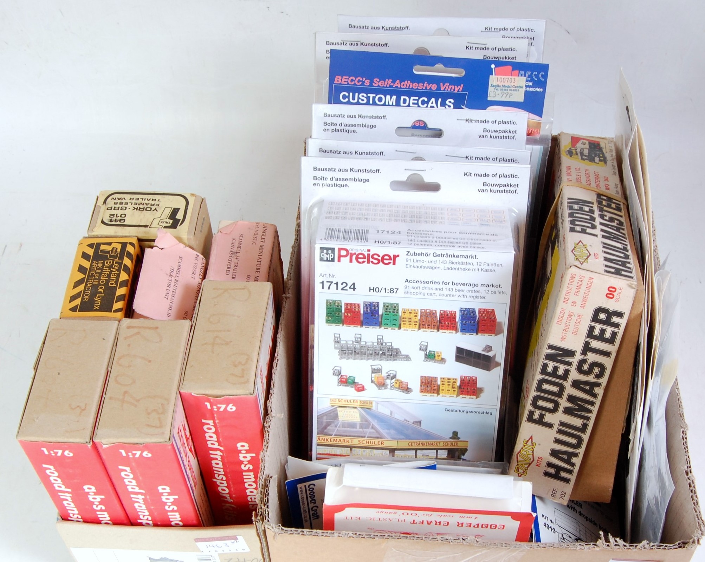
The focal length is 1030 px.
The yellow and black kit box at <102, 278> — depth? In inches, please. around 24.6 in
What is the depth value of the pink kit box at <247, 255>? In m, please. around 0.663 m
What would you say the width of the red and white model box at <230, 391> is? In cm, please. around 4.9 cm
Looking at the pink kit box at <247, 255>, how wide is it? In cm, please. around 5.3 cm
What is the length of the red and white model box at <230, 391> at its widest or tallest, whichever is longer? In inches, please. around 5.5 in
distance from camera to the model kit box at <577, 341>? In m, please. around 0.581 m
